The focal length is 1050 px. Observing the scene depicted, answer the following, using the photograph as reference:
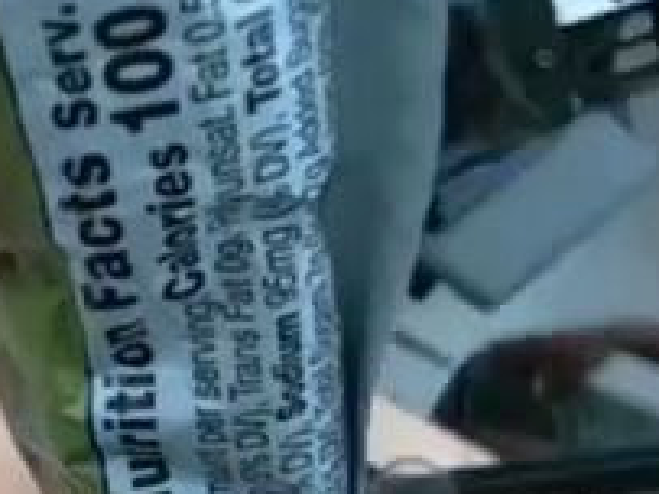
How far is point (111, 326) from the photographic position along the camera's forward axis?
7.2 cm

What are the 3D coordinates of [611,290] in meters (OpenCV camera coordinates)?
(0.728, 0.129, 3.043)

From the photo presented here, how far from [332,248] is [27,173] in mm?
23

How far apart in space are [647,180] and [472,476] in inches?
28.92

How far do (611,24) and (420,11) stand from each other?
0.276 m

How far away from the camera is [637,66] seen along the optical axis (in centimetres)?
34.8

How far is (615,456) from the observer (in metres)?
0.642

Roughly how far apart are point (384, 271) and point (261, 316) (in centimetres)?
1.2

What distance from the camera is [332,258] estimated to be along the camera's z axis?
0.079 m

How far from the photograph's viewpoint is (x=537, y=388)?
154.4 centimetres

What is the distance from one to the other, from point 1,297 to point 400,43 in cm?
3.4

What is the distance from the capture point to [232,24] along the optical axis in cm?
6.8

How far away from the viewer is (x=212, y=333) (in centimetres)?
7.4

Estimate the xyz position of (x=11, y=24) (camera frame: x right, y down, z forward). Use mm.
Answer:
(-20, -14, 64)

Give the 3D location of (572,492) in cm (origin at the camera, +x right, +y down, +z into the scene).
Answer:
(13.9, 14.5, 64.7)

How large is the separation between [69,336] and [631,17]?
0.303 metres

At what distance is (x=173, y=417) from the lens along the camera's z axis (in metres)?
0.075

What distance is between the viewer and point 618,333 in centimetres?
160.3
